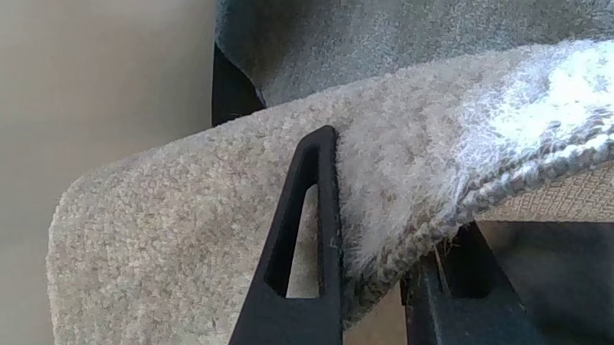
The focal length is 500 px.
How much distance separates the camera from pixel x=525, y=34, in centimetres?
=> 29.1
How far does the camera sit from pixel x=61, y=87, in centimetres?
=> 26.3
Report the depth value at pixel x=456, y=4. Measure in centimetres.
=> 32.2
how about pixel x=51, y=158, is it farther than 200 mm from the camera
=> Yes.
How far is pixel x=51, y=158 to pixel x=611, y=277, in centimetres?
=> 34.6
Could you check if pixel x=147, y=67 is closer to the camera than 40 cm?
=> Yes.
